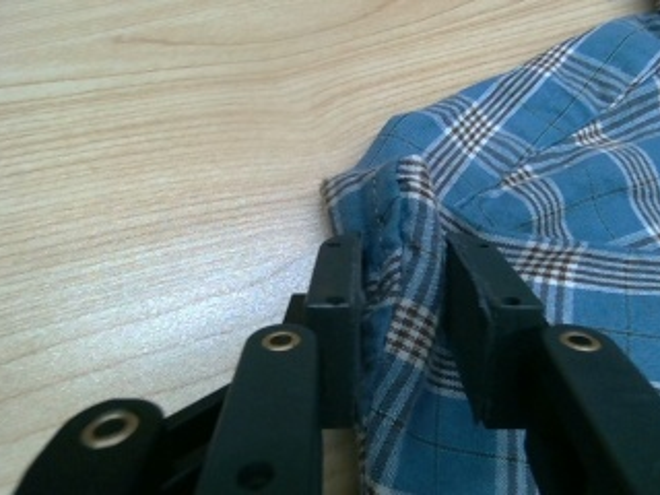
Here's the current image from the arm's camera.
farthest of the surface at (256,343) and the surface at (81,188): surface at (81,188)
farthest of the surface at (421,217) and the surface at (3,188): surface at (3,188)
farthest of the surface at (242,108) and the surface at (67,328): surface at (242,108)
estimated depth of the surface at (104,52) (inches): 5.9
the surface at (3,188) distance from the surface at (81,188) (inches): 0.8
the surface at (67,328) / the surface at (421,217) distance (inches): 3.4
